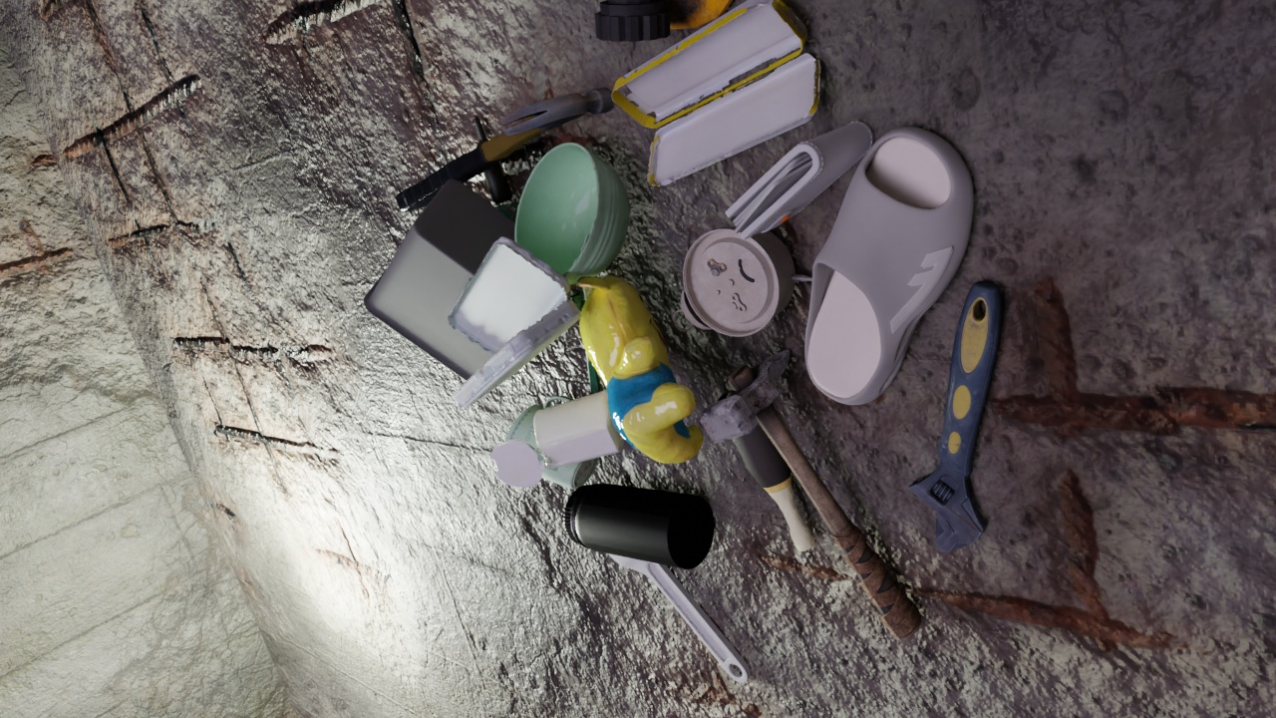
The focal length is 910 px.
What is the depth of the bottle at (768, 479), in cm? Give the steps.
Edges: (746, 433), (814, 544)
Physical size parallel to the image plane ≈ 13.6 cm
Apparent size = √((814 - 746)² + (544 - 433)²) = 130 px
Distance = focal length × physical size / apparent size = 910 × 13.6 / 130 = 95.2 cm
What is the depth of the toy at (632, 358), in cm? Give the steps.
Edges: (601, 276), (673, 463)
Physical size parallel to the image plane ≈ 20.4 cm
Apparent size = √((673 - 601)² + (463 - 276)²) = 200 px
Distance = focal length × physical size / apparent size = 910 × 20.4 / 200 = 92.8 cm
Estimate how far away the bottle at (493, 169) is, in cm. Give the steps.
Edges: (473, 116), (508, 201)
Physical size parallel to the image plane ≈ 11.0 cm
Apparent size = √((508 - 473)² + (201 - 116)²) = 92 px
Distance = focal length × physical size / apparent size = 910 × 11.0 / 92 = 108.8 cm
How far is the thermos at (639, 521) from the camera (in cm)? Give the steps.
Edges: (563, 511), (714, 534)
Physical size parallel to the image plane ≈ 18.7 cm
Apparent size = √((714 - 563)² + (534 - 511)²) = 153 px
Distance = focal length × physical size / apparent size = 910 × 18.7 / 153 = 111.2 cm
